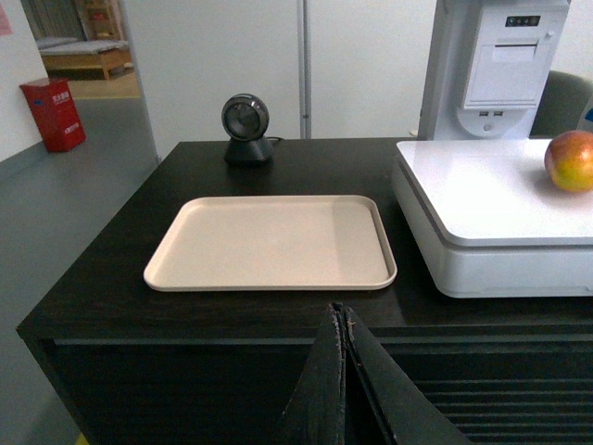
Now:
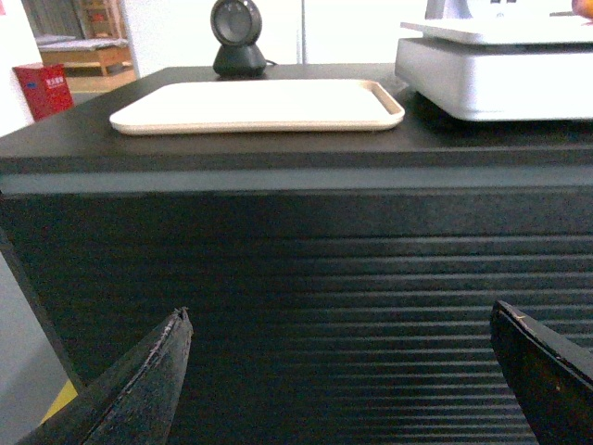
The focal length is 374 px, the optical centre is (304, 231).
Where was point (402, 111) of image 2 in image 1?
[395, 270]
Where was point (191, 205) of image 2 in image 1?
[215, 361]
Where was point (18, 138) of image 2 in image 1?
[66, 291]
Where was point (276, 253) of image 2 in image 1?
[286, 394]
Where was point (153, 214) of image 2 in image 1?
[183, 366]
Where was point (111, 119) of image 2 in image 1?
[145, 276]
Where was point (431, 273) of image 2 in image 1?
hidden
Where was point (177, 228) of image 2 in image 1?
[203, 376]
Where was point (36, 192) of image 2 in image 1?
[84, 347]
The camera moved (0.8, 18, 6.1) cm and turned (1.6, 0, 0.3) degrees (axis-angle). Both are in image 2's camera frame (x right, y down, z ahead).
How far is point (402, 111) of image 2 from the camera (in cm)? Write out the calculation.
Match in image 1: (395, 270)
Lens distortion: small
Without the rotation = (395, 270) rotated by (-1.6, 0, -0.3) degrees = (396, 280)
Shift in y = 280 - 111 = 169 px
Pixels from centre = 280 - 231 = 49 px
Depth = (focal length × move down - pixels from centre × move ahead) / shift = (374 × 18 - 49 × 6.1) / 169 = (6732 - 298.9) / 169 = 6433.1 / 169 = 38.1 cm
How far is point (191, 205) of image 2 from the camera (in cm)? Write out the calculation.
Match in image 1: (215, 361)
Lens distortion: small
Without the rotation = (215, 361) rotated by (-1.6, 0, -0.3) degrees = (215, 373)
Shift in y = 373 - 205 = 168 px
Pixels from centre = 373 - 231 = 142 px
Depth = (focal length × move down - pixels from centre × move ahead) / shift = (374 × 18 - 142 × 6.1) / 168 = (6732 - 866.2) / 168 = 5865.8 / 168 = 34.9 cm
